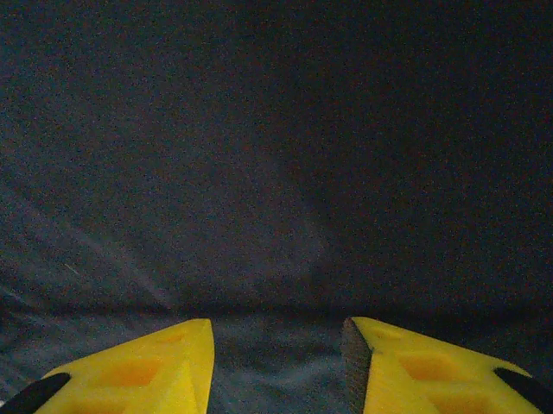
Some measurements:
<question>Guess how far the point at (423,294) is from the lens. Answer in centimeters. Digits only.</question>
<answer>14.3</answer>
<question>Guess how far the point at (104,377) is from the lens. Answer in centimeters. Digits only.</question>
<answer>6.5</answer>
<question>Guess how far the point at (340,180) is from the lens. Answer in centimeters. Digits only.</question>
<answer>13.6</answer>
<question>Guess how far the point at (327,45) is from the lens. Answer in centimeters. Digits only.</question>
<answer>11.8</answer>
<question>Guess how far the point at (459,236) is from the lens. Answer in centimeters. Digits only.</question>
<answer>12.8</answer>
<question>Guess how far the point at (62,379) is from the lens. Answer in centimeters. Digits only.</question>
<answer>6.1</answer>
